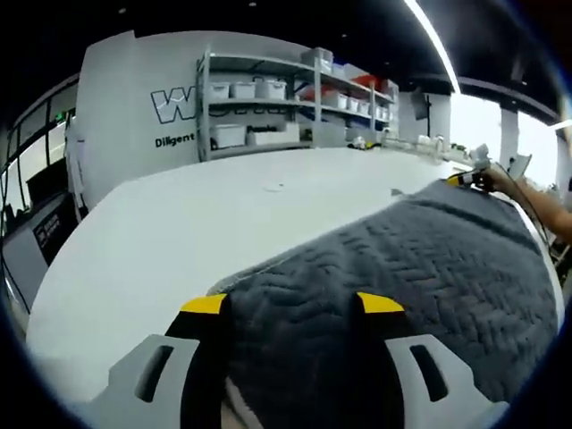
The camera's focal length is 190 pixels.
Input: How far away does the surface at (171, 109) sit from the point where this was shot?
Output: 1.758 metres
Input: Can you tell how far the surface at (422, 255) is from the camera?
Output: 0.150 metres
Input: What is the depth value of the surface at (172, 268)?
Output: 0.149 metres
